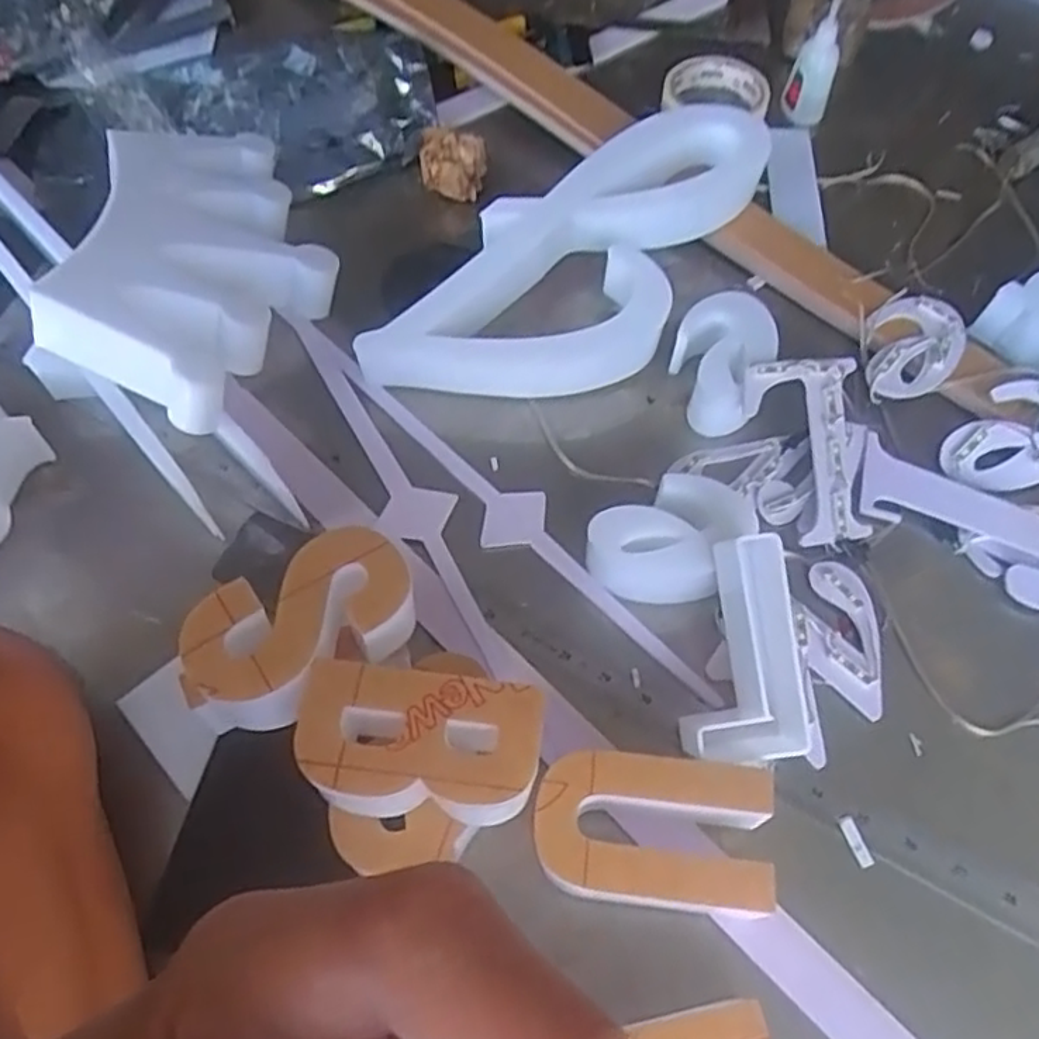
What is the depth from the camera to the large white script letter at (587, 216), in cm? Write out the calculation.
Edge pixels: (443, 392), (735, 108)
Real size across the line of sight ≈ 28.4 cm
Size in the image = √((735 − 443)² + (392 − 108)²) = 407 px
Focal length ≈ 840 px
Depth = focal length × real size ÷ size in the image = 840 × 28.4 ÷ 407 = 58.6 cm
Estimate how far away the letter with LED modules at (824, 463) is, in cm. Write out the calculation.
Edge pixels: (797, 360), (815, 546)
Real size across the line of sight ≈ 11.5 cm
Size in the image = √((815 − 797)² + (546 − 360)²) = 187 px
Depth = focal length × real size ÷ size in the image = 840 × 11.5 ÷ 187 = 51.7 cm
